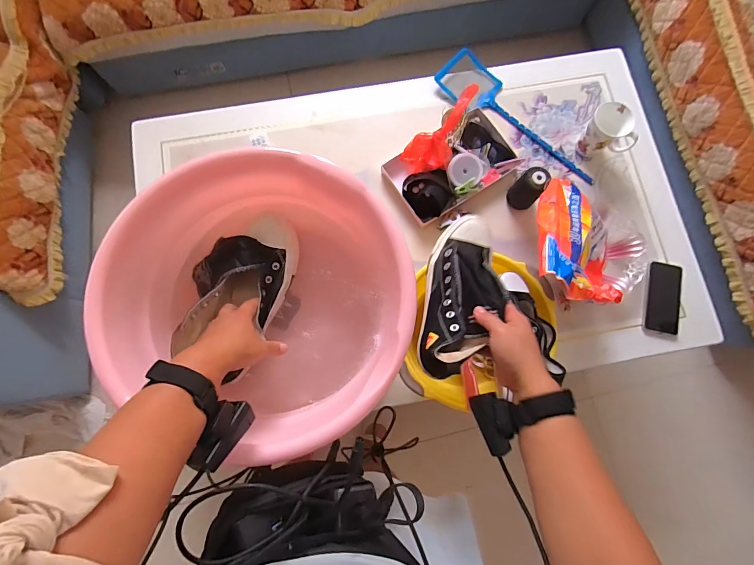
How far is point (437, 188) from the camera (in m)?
0.853
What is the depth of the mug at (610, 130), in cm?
86.7
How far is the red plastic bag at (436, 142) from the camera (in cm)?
83.7
